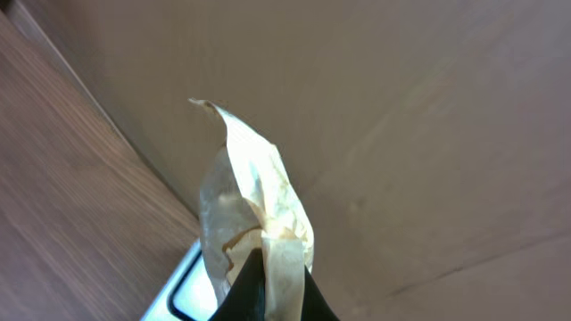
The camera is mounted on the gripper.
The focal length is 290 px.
1. distance from camera to the cardboard wall at <401, 107> in meters? No need to be exact.
0.21
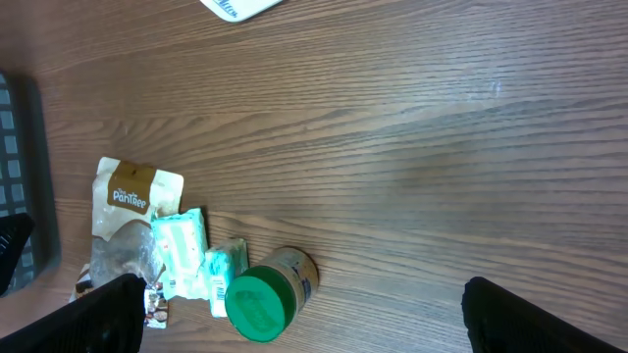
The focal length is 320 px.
2. distance from camera to the point at <225, 36> in meters? No need to be exact.
0.37
